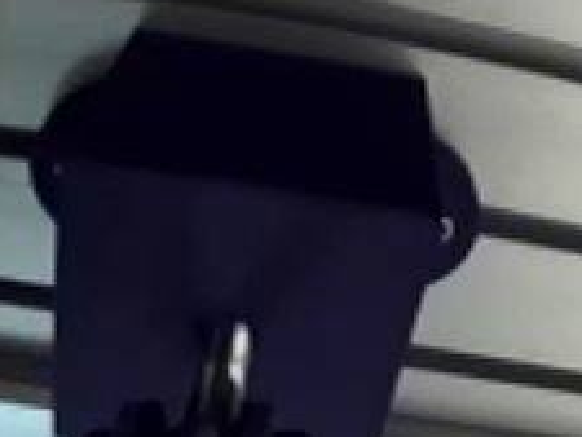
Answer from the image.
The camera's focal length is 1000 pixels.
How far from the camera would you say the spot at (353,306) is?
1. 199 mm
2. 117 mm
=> 1. 199 mm
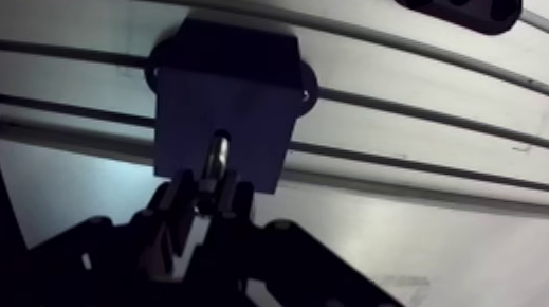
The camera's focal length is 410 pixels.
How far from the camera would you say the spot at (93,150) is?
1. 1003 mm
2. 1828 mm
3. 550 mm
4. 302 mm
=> 4. 302 mm
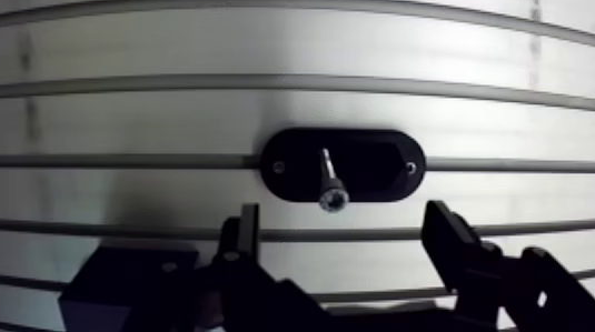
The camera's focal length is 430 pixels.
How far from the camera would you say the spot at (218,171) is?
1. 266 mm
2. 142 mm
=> 1. 266 mm
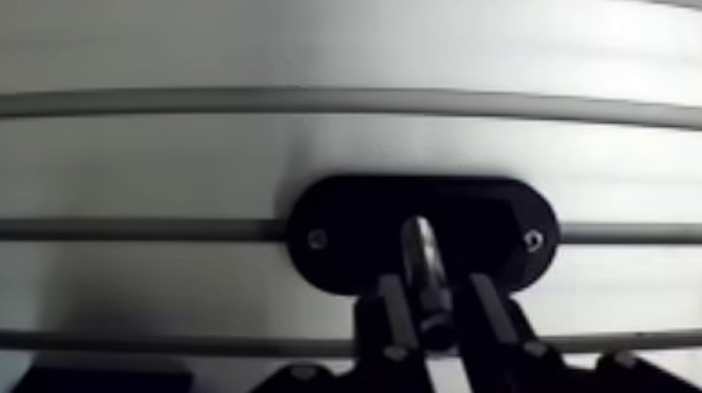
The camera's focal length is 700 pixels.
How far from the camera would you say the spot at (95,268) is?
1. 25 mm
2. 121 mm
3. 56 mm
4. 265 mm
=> 4. 265 mm
